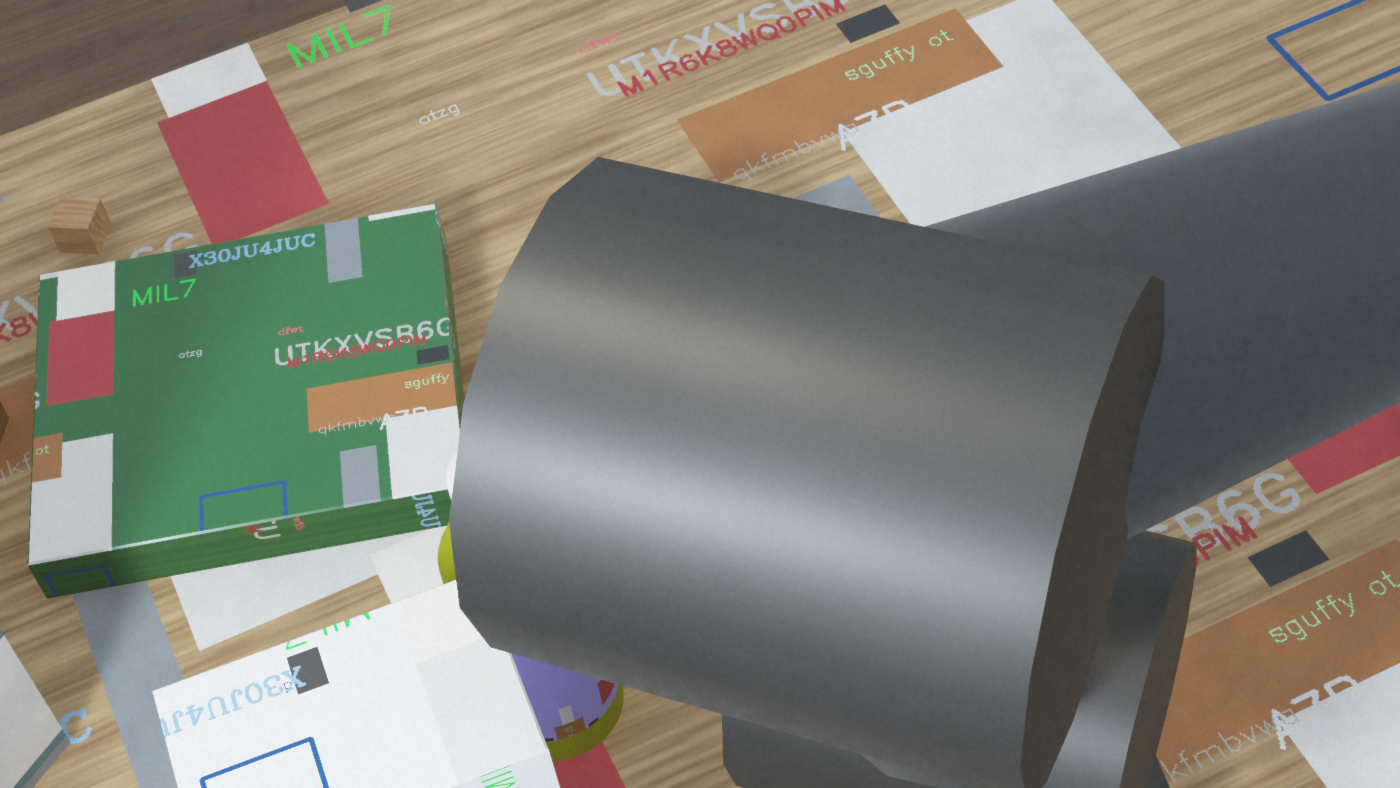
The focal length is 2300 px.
The front-to-back separation from point (979, 431) back to the box @ (243, 401) is 52.5 cm.
Point (423, 769) appears at a camera distance of 65.9 cm.
A string stretched from point (404, 42) to point (1119, 609) would measure 57.4 cm.
The direct distance between the box @ (243, 401) and the cube @ (79, 225) works out to 14.4 cm.
From the lens, the cube @ (79, 225) is about 102.4 cm away.
From where the picture was taken, point (404, 42) is about 110.7 cm away.
